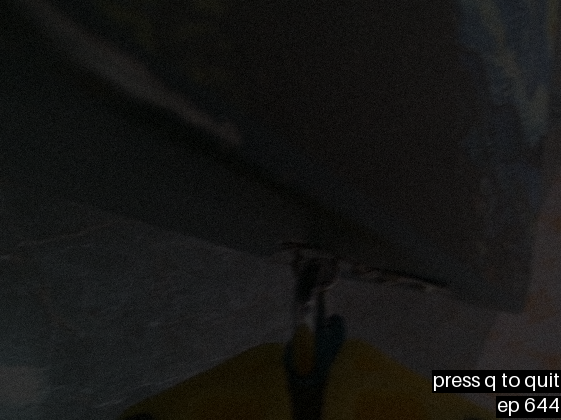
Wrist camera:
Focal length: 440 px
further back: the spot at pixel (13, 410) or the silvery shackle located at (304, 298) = spot at pixel (13, 410)
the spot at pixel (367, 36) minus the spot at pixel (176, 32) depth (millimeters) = 20
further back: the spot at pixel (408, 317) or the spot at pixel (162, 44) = spot at pixel (408, 317)
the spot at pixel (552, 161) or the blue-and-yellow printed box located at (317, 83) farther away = spot at pixel (552, 161)
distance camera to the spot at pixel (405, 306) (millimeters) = 340
